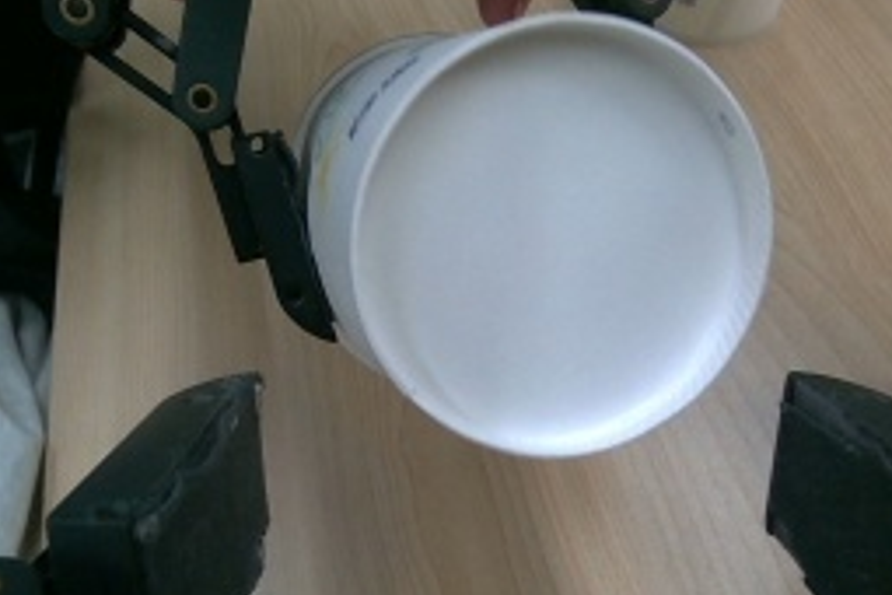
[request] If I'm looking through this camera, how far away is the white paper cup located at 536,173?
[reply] About 0.109 meters
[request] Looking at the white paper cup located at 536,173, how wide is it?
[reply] About 0.067 meters
